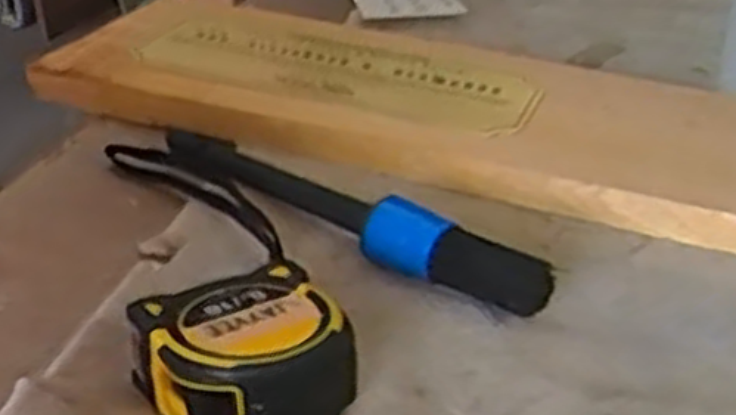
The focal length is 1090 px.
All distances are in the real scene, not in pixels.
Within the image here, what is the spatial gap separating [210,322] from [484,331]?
0.117m

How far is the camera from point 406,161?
538 mm

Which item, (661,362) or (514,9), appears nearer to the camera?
(661,362)

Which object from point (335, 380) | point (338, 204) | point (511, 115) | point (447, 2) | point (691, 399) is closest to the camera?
point (335, 380)

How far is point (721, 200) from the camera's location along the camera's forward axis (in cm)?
50.0

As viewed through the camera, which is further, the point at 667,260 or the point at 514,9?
the point at 514,9

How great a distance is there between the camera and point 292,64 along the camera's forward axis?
1.980ft

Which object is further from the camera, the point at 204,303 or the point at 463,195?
the point at 463,195

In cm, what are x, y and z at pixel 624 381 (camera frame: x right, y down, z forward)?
(9.5, 6.4, 40.6)

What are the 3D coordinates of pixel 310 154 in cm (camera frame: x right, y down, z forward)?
(-2.9, -2.7, 54.7)

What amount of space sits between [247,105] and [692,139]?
0.743 feet

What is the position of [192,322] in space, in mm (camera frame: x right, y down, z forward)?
(-58, 38, 356)

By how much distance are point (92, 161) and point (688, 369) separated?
0.287 meters

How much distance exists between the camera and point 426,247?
0.443 meters

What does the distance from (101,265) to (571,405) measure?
20.2 centimetres

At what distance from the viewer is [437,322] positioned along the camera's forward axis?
1.403 feet

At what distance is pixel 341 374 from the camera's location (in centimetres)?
35.5

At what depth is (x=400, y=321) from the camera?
0.433 metres

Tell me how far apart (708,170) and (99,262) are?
288mm

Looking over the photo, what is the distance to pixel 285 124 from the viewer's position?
1.806ft

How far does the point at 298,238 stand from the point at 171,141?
101 mm

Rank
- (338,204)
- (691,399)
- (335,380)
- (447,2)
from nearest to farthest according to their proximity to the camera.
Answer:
(335,380), (691,399), (338,204), (447,2)

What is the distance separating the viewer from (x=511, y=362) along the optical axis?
0.408 metres
